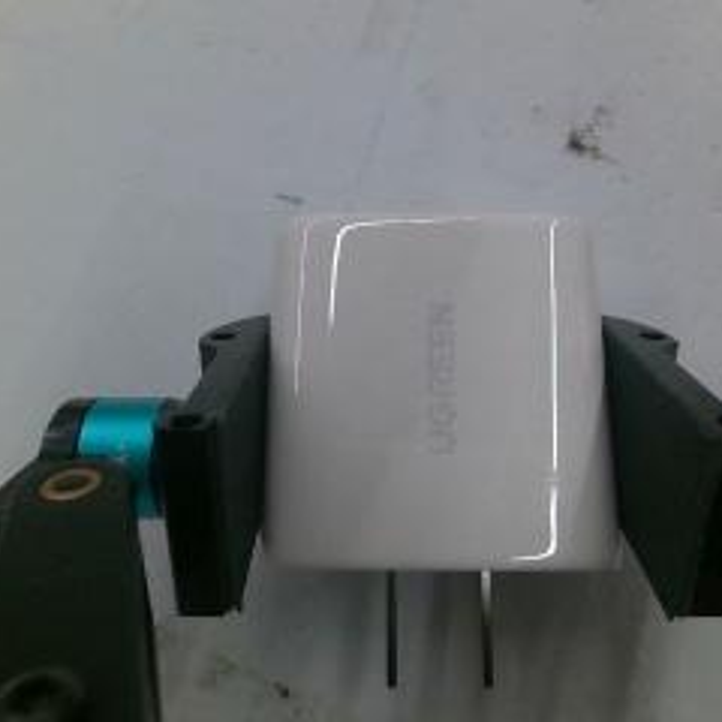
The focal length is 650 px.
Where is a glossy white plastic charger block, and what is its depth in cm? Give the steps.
Pixel: (440, 443)
Endpoints: (442, 218), (442, 567)
Size in pixels = 567 − 218 = 349 px
Physical size ≈ 4.2 cm
Depth = focal length × physical size / size in pixels = 650 × 4.2 / 349 = 7.8 cm
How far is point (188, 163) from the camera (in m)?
0.129
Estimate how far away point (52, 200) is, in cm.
12.8
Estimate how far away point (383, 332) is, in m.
0.079
